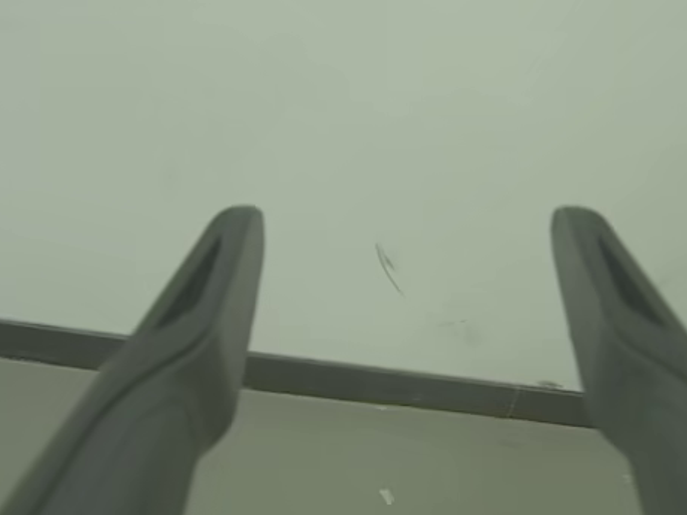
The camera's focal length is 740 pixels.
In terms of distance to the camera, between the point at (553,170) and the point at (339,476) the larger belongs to the point at (339,476).
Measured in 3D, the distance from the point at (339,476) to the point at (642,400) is 61.6 cm.
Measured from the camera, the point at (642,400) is 7.7 cm away.
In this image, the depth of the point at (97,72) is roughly 57.0 cm.
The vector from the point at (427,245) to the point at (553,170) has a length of 12.7 cm.
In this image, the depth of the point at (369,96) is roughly 55.5 cm.
